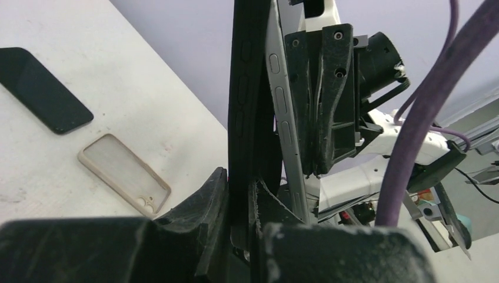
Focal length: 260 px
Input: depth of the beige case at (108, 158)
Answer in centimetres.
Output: About 40.1 centimetres
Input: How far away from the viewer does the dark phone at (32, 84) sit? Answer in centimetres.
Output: About 36.3 centimetres
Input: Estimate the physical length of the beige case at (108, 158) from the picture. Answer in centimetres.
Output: About 15.0 centimetres
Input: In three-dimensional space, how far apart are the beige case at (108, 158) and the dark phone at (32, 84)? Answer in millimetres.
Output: About 148 millimetres
